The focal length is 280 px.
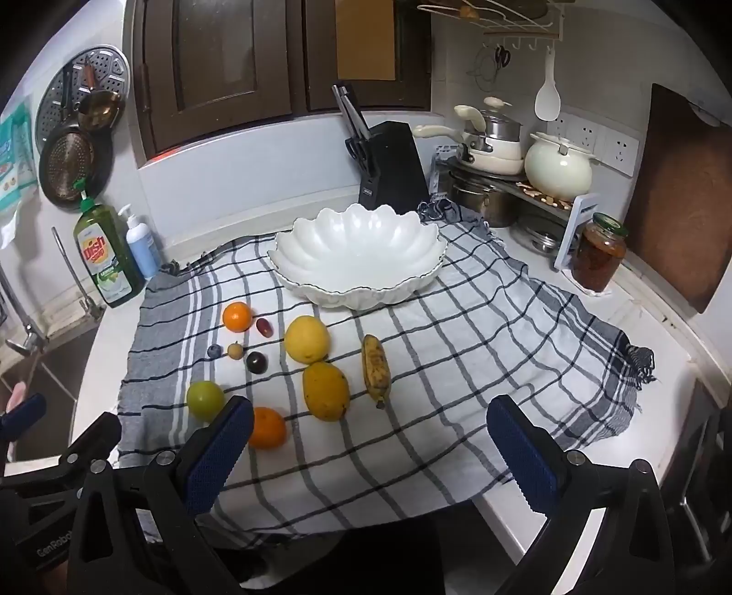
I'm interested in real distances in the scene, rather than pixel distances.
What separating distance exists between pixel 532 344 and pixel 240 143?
67.0cm

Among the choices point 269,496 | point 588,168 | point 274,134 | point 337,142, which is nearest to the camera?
point 269,496

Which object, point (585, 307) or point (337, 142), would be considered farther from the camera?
point (337, 142)

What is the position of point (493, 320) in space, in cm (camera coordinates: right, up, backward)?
(18.4, -0.9, -39.4)

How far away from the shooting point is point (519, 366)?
1.087ft

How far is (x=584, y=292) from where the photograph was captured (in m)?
0.444

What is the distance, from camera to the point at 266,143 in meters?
0.509

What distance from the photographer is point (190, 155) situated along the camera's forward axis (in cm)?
44.3

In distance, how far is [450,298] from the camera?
435 mm

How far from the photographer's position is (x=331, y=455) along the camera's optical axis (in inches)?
10.23

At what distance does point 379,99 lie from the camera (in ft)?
1.945

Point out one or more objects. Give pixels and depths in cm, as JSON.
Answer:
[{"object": "rack", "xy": [543, 200], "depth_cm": 45.1}, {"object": "jar", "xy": [600, 259], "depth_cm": 39.6}, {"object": "orange", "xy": [267, 427], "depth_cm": 24.7}, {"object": "knife block", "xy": [393, 164], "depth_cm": 54.7}]

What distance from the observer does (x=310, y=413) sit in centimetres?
29.5

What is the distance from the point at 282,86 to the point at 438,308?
0.569m

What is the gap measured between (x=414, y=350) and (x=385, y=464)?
0.503 feet

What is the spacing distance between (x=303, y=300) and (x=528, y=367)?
34.6 cm

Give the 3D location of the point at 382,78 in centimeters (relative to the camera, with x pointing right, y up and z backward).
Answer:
(3.4, 63.5, -56.1)

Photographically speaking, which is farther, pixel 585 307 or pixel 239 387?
pixel 585 307
